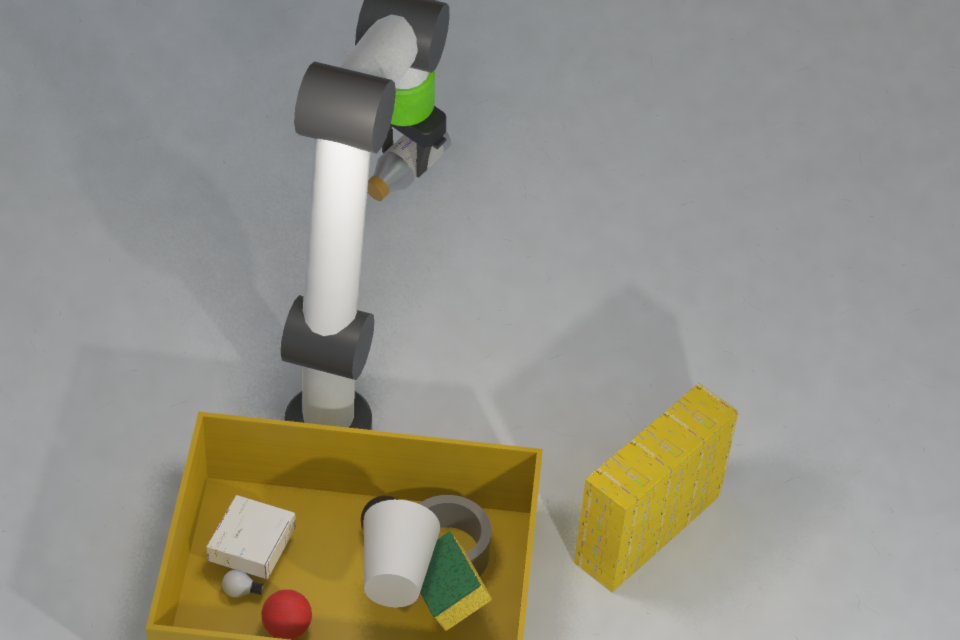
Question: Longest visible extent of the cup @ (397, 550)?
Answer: Roughly 0.12 meters.

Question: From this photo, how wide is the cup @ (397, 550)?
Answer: Roughly 0.07 meters.

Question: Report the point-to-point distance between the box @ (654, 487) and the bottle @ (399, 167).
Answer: Roughly 0.53 meters.

